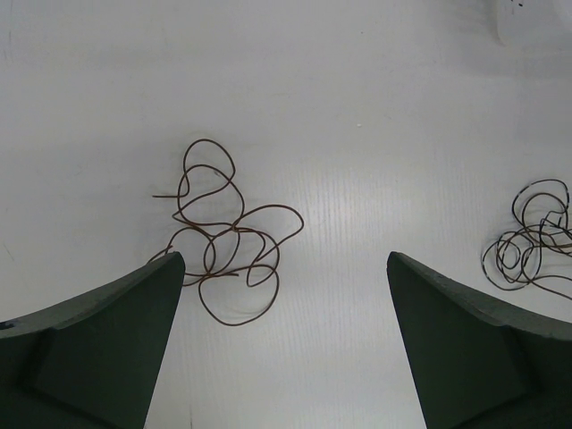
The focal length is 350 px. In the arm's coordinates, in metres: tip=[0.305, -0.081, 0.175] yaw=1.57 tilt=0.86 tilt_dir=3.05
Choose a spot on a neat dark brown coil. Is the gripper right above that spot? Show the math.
Neat dark brown coil: at (269, 250)
Spot straight below the gripper: (255, 238)
Error right in the picture ≈ 0.013 m
Error up in the picture ≈ -0.011 m
Picture right, in the arm's axes = (cos(yaw), sin(yaw)) = (cos(1.57), sin(1.57)) = (0.001, 1.000)
Picture up, in the arm's axes = (-sin(yaw), cos(yaw)) = (-1.000, 0.001)
Move = error right · picture right + error up · picture up = 0.013 · (0.001, 1.000) + (-0.011) · (-1.000, 0.001) = (0.011, 0.013) m
Target = tip + move = (0.305, -0.081) + (0.011, 0.013) = (0.316, -0.068) m
Distance to move = √(0.011² + 0.013²) = 0.017 m
Lined up (within 0.02 m)? 0.017 < 0.02, so yes
